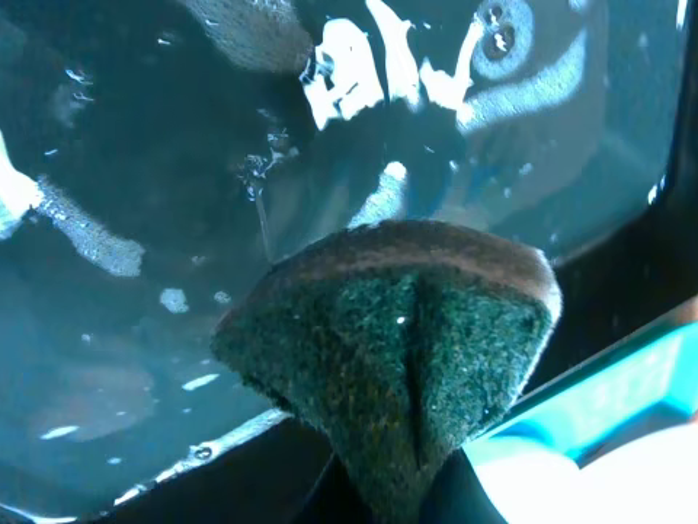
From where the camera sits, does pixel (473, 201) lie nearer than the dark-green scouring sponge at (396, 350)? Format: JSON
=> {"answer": false}
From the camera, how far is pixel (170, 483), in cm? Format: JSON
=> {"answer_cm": 17.8}
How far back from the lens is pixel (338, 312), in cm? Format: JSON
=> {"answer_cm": 7.1}
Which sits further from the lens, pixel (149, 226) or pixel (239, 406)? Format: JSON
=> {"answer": "pixel (239, 406)"}
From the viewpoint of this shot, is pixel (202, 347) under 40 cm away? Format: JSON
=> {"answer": true}
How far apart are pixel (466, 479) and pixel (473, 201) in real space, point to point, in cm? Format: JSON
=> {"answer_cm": 9.7}
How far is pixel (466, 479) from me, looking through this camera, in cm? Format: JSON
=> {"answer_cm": 6.4}
